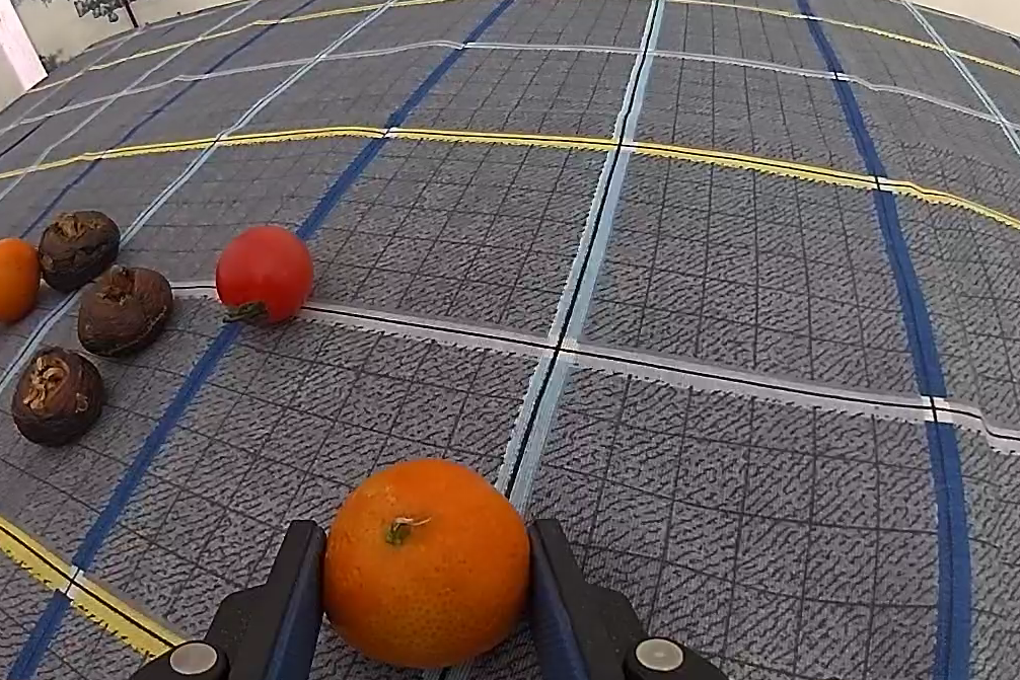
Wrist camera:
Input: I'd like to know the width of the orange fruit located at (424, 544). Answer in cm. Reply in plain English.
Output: The breadth of the orange fruit located at (424, 544) is about 3.6 cm.
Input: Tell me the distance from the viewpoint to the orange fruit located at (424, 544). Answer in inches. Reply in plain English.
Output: The orange fruit located at (424, 544) sits 4.0 in from the camera.
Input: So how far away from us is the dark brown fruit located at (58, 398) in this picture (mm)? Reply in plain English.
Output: Looking through the camera, the dark brown fruit located at (58, 398) is about 173 mm away.
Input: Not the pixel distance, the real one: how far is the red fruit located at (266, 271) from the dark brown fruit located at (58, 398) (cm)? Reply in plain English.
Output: The vector from the red fruit located at (266, 271) to the dark brown fruit located at (58, 398) has a length of 7.9 cm.
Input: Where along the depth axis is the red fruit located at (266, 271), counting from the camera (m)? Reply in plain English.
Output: In camera coordinates, the red fruit located at (266, 271) has a depth of 0.179 m.
